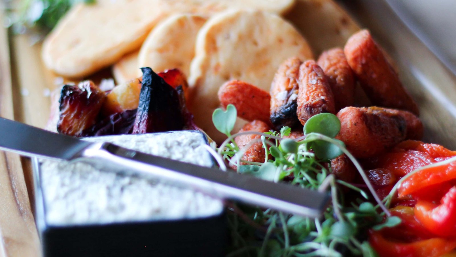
[request] Please tell me the depth of the black rectangular dish seen at (127, 246) as seen from the camera. (Unit: cm) Use a full sentence.
[reply] In camera coordinates, the black rectangular dish seen at (127, 246) has a depth of 37.0cm.
[request] Need the closer of the roasted beet wedge seen at (157, 106) and the stainless steel knife seen at (121, 160) to the camera. Use a full sentence.
[reply] Measured from the camera, the closer of the roasted beet wedge seen at (157, 106) and the stainless steel knife seen at (121, 160) is the stainless steel knife.
[request] Find which of the roasted baby carrot seen at (377, 73) and the spot at (65, 153) lies farther from the camera. Use a full sentence.
[reply] In terms of distance to the camera, between the roasted baby carrot seen at (377, 73) and the spot at (65, 153) the larger belongs to the roasted baby carrot seen at (377, 73).
[request] Which has the larger distance to the camera, the spot at (1, 162) or the spot at (216, 192)? Use a full sentence.
[reply] In terms of distance to the camera, between the spot at (1, 162) and the spot at (216, 192) the larger belongs to the spot at (1, 162).
